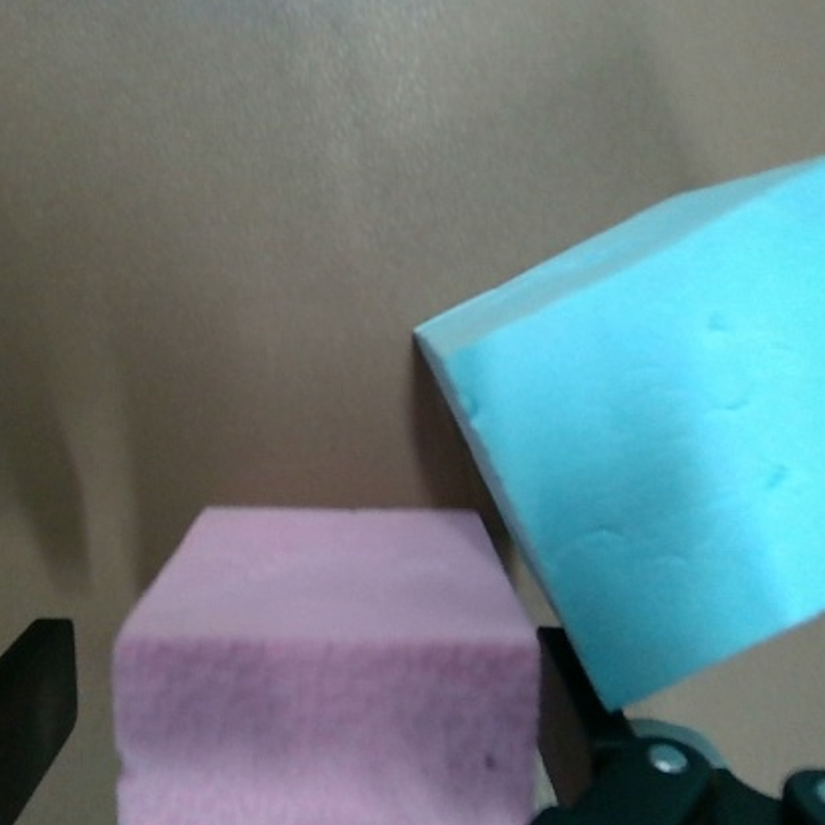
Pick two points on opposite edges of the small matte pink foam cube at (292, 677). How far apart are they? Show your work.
Actual size ≈ 5.8 cm
Opposite edges: (115, 677), (537, 677)
Apparent size = 537 − 115 = 422 px
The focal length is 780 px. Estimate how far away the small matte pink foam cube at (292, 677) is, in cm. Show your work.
Depth = focal length × actual size / apparent size = 780 × 5.8 / 422 = 10.7 cm
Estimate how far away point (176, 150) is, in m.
0.159
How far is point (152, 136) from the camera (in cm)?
15.9
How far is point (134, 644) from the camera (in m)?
0.108
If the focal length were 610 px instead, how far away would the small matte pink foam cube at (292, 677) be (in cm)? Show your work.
Depth = focal length × actual size / apparent size = 610 × 5.8 / 422 = 8.4 cm
